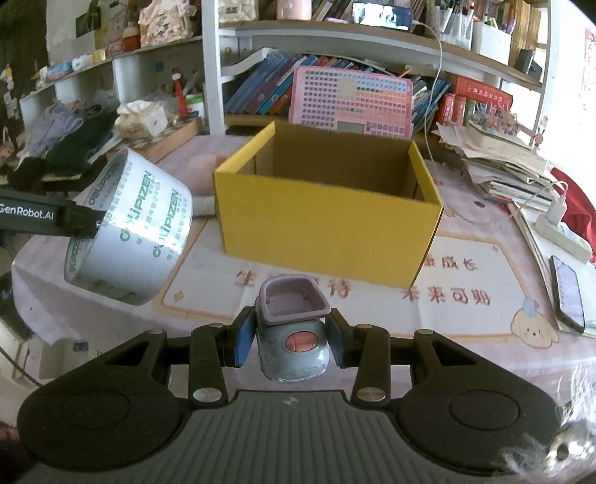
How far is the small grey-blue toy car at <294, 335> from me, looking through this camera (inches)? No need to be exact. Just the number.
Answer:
5
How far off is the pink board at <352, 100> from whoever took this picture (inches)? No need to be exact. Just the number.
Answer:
25
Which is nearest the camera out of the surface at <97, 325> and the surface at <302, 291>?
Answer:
surface at <302, 291>
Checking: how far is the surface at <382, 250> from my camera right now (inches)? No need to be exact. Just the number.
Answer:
11
